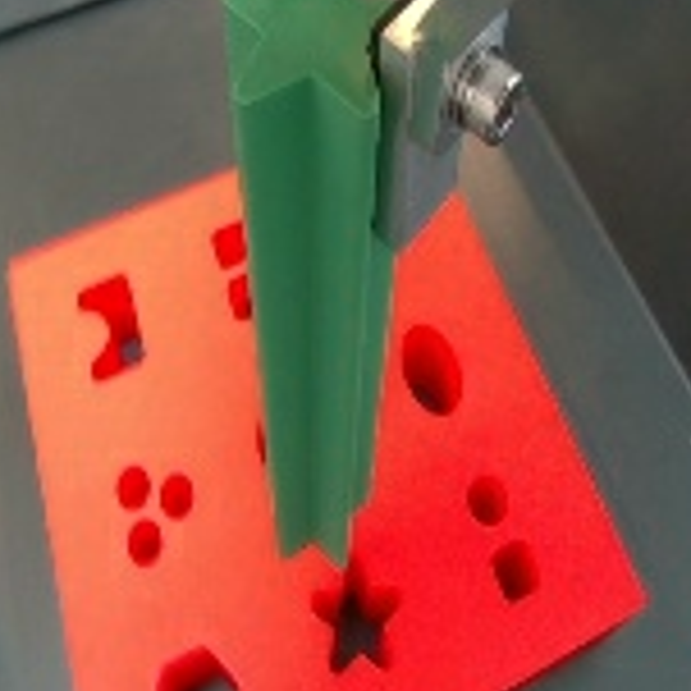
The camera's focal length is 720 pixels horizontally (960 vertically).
**Estimate how far from the lens the point at (409, 505) is.
Options: 0.524 meters | 0.317 meters**
0.317 meters

**Estimate how far from the lens the point at (134, 304) is.
Options: 0.347 meters | 0.675 meters**
0.347 meters

**Estimate how far from the lens the point at (322, 208) is.
Options: 0.535 meters | 0.271 meters | 1.057 meters | 0.137 meters**
0.137 meters

**Estimate how far from the lens the point at (391, 455) is.
Options: 0.801 meters | 0.325 meters | 0.510 meters**
0.325 meters

**Estimate how far from the lens the point at (313, 372) is.
Options: 0.176 meters | 0.739 meters | 0.361 meters | 1.513 meters**
0.176 meters

**Estimate how far from the lens the point at (542, 299) is.
Options: 0.098 meters | 0.202 meters | 0.415 meters**
0.415 meters

**How far does the point at (546, 130) lie from the point of view of this shot?
Options: 0.976 meters | 0.460 meters**
0.460 meters

